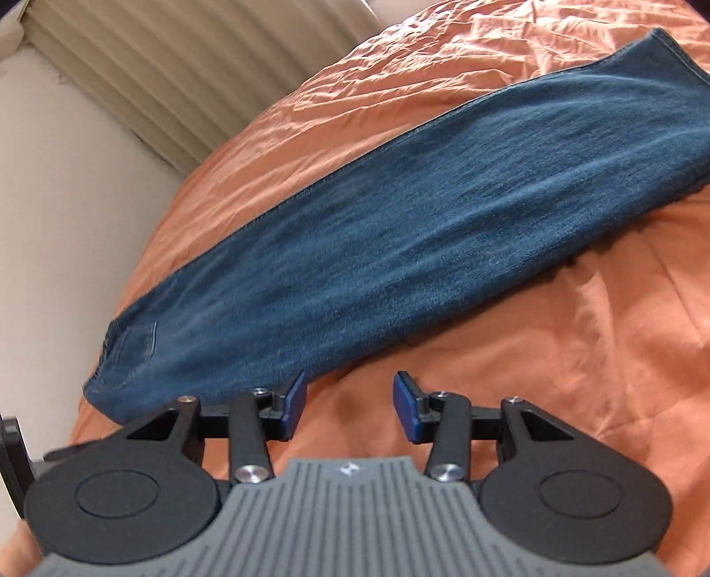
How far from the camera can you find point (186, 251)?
21.11 inches

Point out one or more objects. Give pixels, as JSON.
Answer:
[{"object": "pale wall", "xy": [67, 231]}]

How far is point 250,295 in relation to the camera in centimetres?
32.1

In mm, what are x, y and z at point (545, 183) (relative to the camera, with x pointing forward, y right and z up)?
(172, 119, 72)

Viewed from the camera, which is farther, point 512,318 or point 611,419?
point 512,318

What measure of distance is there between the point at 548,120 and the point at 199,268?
17.69 inches

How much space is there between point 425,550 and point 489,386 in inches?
4.35

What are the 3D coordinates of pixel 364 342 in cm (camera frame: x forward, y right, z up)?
(18.5, 0.6, -2.4)

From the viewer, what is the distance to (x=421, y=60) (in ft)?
1.41

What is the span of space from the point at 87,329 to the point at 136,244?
50.3 cm

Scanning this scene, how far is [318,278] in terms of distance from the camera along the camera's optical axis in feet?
0.87

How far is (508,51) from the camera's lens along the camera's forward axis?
11.61 inches

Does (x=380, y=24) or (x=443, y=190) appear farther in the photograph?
(x=380, y=24)

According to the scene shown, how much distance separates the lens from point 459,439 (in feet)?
0.23

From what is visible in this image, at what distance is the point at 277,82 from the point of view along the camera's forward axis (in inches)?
52.23

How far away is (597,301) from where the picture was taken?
0.12 metres

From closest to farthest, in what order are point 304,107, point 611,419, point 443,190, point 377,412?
point 611,419, point 377,412, point 443,190, point 304,107

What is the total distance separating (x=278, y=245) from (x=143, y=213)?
1.51 meters
